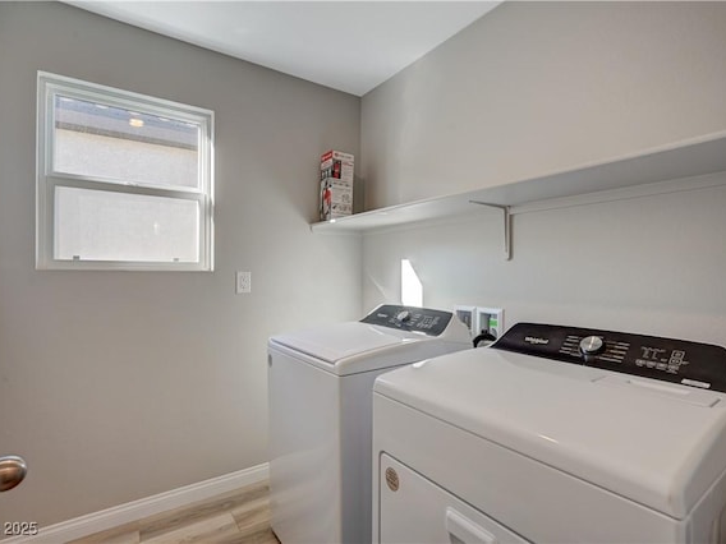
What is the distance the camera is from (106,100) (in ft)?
6.09

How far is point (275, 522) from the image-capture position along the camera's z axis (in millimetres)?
1721

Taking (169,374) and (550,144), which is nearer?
(550,144)

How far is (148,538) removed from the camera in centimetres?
176

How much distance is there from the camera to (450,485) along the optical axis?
817 millimetres

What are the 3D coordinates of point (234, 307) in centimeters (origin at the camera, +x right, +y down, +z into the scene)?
(-72, 20, 214)

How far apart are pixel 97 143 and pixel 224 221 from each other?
2.18 ft

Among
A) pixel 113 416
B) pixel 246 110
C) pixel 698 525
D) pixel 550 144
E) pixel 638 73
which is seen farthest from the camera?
pixel 246 110

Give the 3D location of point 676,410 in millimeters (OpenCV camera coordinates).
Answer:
(604, 266, 706)

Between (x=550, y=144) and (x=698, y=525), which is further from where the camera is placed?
(x=550, y=144)

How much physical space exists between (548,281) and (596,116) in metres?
0.63

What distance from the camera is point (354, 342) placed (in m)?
1.43

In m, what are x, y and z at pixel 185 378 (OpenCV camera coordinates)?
(-0.92, 0.56, 2.00)

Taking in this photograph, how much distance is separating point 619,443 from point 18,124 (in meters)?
2.32

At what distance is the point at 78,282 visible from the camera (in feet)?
5.78

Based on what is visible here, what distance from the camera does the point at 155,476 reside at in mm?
1931

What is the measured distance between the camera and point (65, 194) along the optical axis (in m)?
1.78

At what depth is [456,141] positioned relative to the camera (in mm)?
1886

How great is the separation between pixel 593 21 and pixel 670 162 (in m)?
0.71

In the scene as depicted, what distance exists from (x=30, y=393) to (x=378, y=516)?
1.61 m

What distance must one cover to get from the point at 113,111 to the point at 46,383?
4.29 feet

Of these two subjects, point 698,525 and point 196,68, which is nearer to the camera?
point 698,525

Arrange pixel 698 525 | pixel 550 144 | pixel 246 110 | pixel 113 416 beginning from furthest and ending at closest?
pixel 246 110 → pixel 113 416 → pixel 550 144 → pixel 698 525
